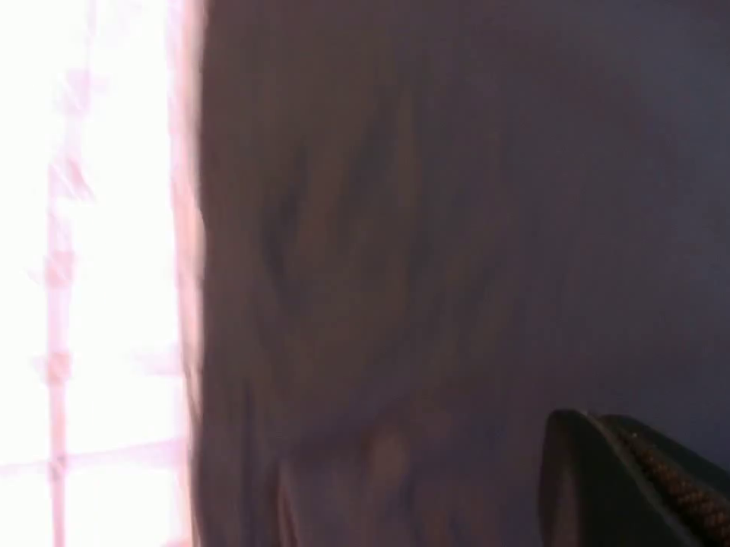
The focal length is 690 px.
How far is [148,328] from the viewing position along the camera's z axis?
27.1 cm

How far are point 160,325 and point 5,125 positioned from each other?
99 mm

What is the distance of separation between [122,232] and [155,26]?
9.9 cm

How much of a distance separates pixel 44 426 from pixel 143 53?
162 millimetres

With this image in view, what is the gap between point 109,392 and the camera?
25.9 cm

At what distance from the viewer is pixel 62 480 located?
244 millimetres

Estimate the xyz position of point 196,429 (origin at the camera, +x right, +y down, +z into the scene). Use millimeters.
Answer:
(-67, 62, 270)

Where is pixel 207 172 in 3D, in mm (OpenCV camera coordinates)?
(-68, -44, 295)

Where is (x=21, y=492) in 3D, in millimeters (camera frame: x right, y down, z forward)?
(-120, 77, 237)

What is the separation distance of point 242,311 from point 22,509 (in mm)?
107

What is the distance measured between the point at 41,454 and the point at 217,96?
0.539 ft

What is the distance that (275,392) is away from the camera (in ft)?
0.920

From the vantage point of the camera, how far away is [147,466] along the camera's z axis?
10.20 inches

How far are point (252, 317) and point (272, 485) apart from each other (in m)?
0.068

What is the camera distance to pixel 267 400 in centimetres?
27.9

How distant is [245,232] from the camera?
0.961 feet

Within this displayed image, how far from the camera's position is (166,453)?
0.263 metres

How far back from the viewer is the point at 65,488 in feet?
0.800
